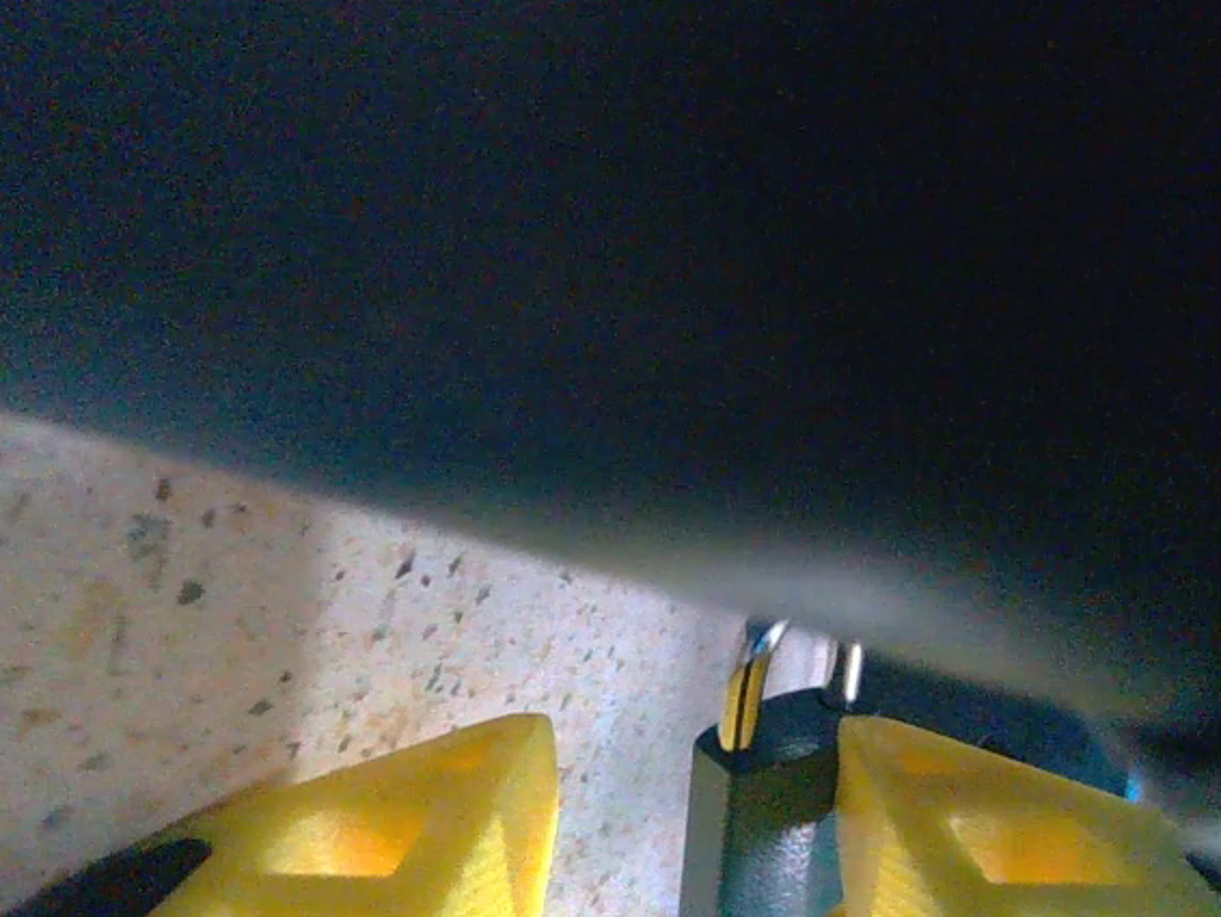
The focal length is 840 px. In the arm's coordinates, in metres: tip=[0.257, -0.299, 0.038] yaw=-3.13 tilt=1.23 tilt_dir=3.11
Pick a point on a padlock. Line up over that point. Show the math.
Padlock: pixel (769, 829)
Spot straight below the gripper: (690, 758)
Gap right in the picture ≈ -0.004 m
Gap up in the picture ≈ -0.003 m
Picture right, in the arm's axes = (cos(yaw), sin(yaw)) = (cos(-3.13), sin(-3.13)) = (-1.000, -0.012)
Picture up, in the arm's axes = (-sin(yaw), cos(yaw)) = (0.012, -1.000)
Move = gap right · picture right + gap up · picture up = -0.004 · (-1.000, -0.012) + (-0.003) · (0.012, -1.000) = (0.004, 0.003) m
Goal = tip + move = (0.257, -0.299) + (0.004, 0.003) = (0.261, -0.296) m
Length of the move = √(0.004² + 0.003²) = 0.005 m
Already lined up (within 0.02 m)? 0.005 < 0.02, so yes
